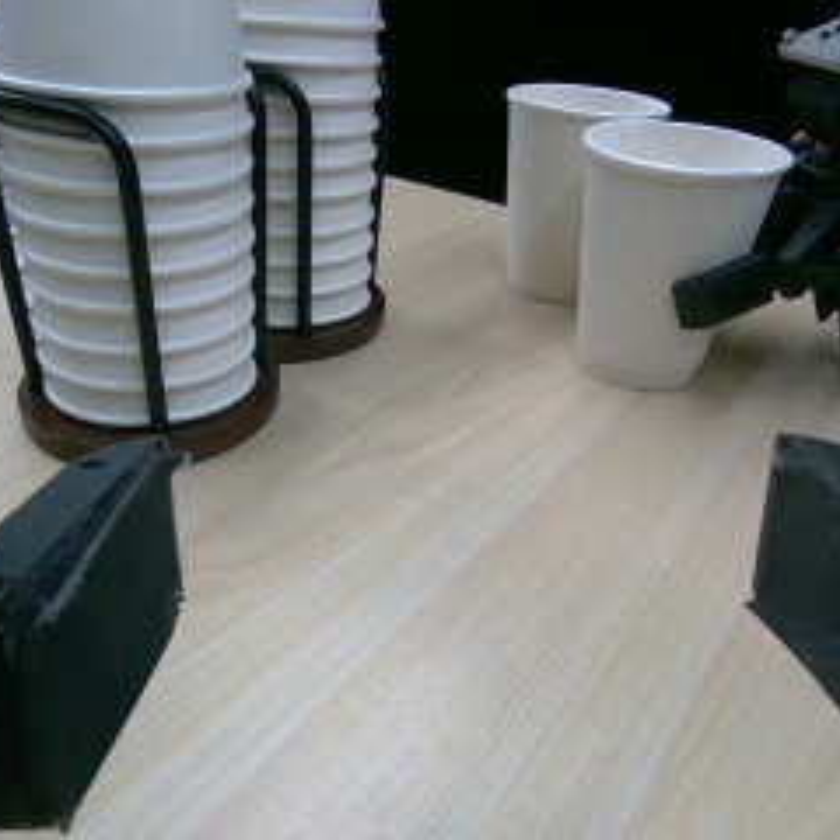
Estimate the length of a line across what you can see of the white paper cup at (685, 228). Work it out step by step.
Physical span ≈ 13.1 cm
Edges: (681, 387), (688, 125)
Span in the image = √((688 − 681)² + (387 − 125)²) = 262 px
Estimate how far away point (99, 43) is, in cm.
22.1
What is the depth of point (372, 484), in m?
0.289
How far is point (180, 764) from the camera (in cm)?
18.7
